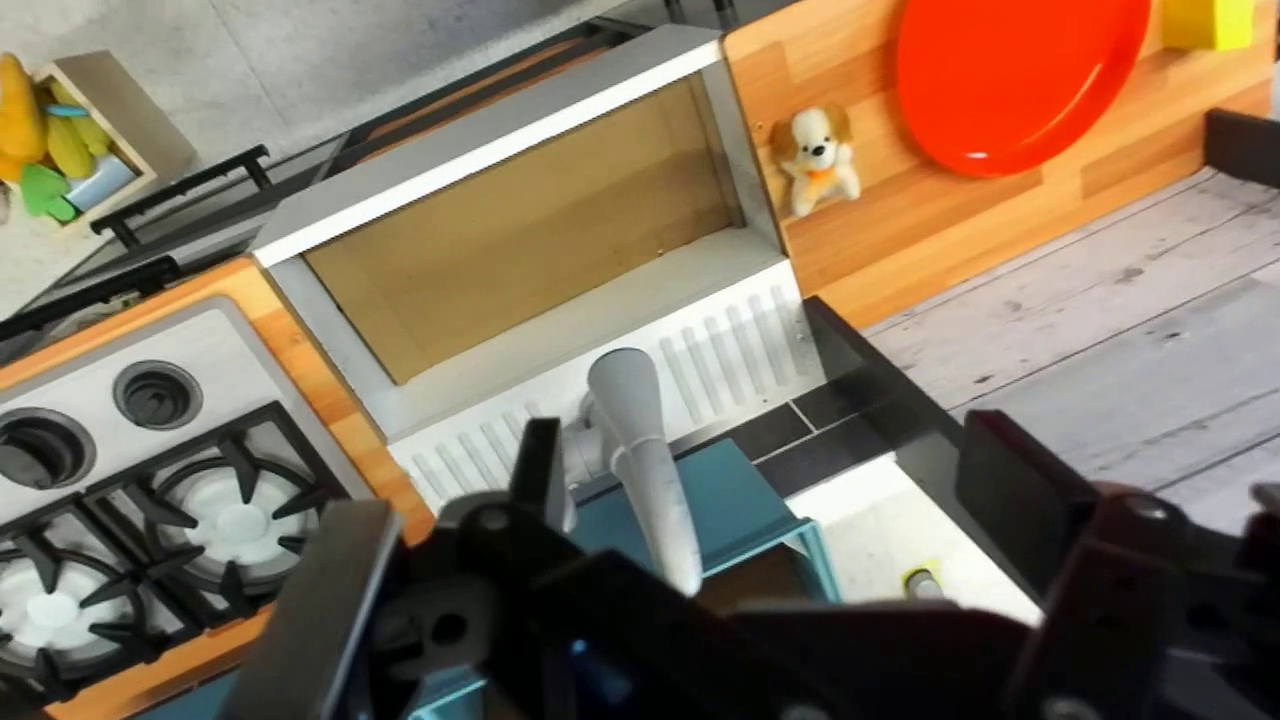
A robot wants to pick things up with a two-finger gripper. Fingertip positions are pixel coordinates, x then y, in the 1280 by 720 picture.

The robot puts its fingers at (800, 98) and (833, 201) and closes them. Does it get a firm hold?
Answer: Yes

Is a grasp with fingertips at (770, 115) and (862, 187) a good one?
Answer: Yes

